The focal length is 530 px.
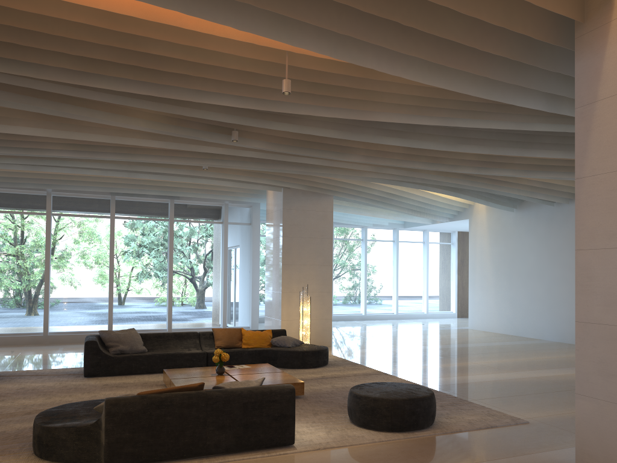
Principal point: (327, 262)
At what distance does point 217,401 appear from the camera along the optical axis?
4.73 meters

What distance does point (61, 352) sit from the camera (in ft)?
36.0

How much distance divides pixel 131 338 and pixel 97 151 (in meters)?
3.12

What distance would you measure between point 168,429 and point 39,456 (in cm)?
115

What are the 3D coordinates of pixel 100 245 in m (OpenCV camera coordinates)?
(-5.48, -0.42, 12.94)

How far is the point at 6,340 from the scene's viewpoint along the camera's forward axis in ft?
39.1

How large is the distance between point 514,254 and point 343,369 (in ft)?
26.5

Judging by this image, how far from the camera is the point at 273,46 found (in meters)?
5.39

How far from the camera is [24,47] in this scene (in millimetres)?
4950

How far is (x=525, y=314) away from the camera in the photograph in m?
14.8

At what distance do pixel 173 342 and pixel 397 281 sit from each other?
1235 cm

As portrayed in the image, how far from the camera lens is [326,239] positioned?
489 inches

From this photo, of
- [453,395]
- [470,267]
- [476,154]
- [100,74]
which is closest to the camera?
[100,74]

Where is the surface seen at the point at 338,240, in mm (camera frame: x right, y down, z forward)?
(441, -818, 19759)

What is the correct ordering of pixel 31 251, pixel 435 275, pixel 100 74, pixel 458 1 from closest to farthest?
pixel 458 1, pixel 100 74, pixel 31 251, pixel 435 275

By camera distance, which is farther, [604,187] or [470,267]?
[470,267]

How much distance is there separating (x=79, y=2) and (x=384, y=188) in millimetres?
9414

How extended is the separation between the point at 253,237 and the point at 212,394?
9.74 m

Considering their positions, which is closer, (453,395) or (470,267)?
(453,395)

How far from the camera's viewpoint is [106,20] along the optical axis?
4815 mm

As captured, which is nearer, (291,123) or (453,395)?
(291,123)

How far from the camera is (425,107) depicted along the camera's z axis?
255 inches

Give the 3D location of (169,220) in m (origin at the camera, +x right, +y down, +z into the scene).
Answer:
(-3.96, -1.04, 13.43)
